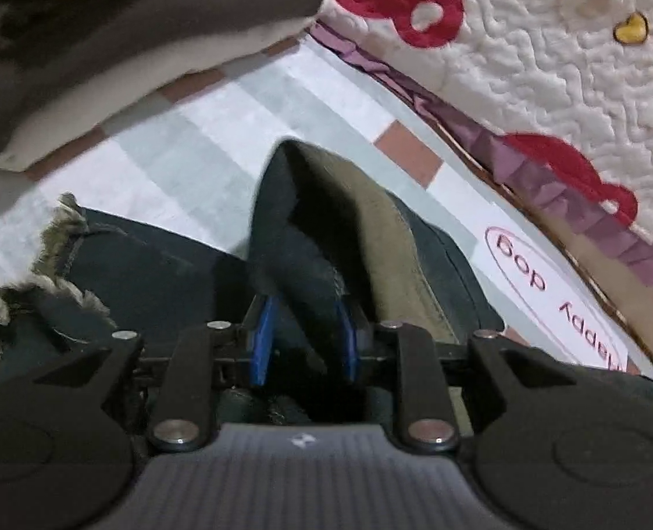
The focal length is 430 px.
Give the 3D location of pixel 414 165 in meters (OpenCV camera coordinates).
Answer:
(0.088, -0.096, 0.414)

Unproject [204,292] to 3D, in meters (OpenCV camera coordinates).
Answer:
(-0.064, 0.016, 0.225)

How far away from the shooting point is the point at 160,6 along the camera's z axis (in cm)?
21.2

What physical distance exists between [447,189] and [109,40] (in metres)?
0.337

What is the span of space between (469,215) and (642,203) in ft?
0.715

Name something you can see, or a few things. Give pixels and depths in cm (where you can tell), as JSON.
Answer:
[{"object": "white label", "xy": [557, 298], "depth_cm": 43.0}, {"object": "frayed hem", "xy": [34, 304]}, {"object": "quilt", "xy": [587, 20], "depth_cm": 31.9}, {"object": "jeans", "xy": [156, 275], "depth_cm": 21.9}]

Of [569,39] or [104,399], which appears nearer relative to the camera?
[104,399]

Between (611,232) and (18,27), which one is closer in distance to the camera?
(18,27)

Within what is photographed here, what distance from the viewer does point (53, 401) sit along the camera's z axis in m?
0.063

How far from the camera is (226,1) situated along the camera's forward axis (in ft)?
0.844

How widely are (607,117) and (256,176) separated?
36.2 cm

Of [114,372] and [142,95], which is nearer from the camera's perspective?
[114,372]

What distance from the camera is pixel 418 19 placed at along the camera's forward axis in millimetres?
402

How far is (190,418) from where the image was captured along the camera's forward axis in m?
0.067

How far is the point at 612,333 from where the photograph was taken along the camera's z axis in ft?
1.513

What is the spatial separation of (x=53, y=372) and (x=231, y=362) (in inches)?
1.59

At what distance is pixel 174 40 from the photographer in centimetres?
24.3

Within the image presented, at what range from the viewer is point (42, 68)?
0.165 meters
